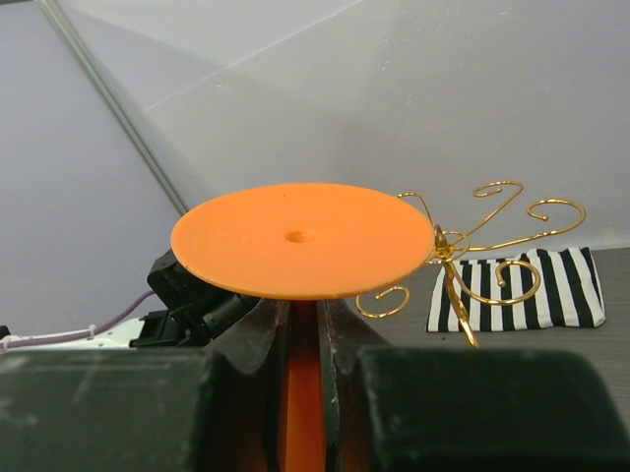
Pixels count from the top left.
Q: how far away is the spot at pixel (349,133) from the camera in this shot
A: Maybe 84.8 centimeters.
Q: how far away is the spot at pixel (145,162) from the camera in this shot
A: Maybe 113.7 centimeters.
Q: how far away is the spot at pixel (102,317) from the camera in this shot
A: Maybe 99.0 centimeters.
